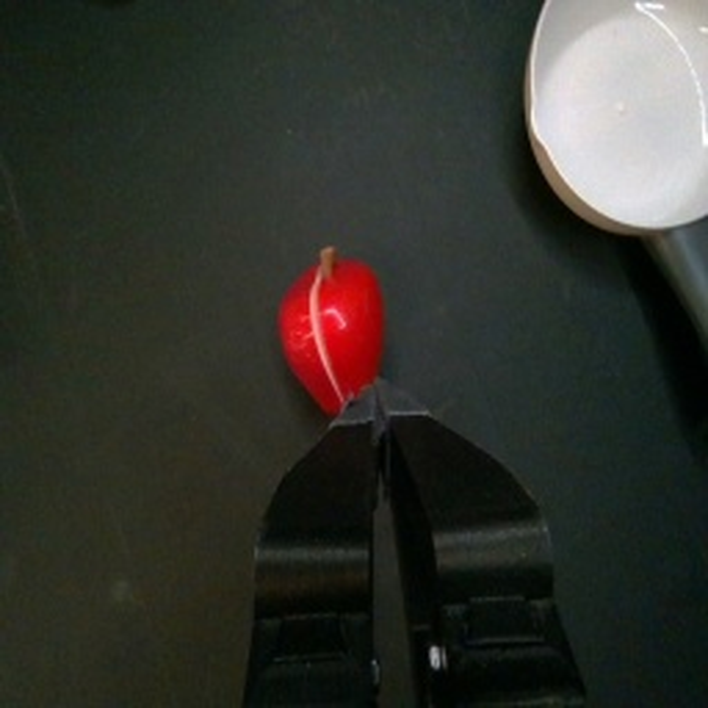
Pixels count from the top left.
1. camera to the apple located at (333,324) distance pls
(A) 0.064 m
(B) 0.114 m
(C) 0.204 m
(C)
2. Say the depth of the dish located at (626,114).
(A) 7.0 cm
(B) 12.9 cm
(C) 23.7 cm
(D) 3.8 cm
(C)
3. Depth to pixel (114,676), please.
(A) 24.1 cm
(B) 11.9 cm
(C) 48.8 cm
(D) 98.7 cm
(A)
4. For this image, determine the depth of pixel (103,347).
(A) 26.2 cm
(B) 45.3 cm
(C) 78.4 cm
(A)
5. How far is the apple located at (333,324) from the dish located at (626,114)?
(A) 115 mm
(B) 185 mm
(B)
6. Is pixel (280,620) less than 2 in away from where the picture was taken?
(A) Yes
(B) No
(B)
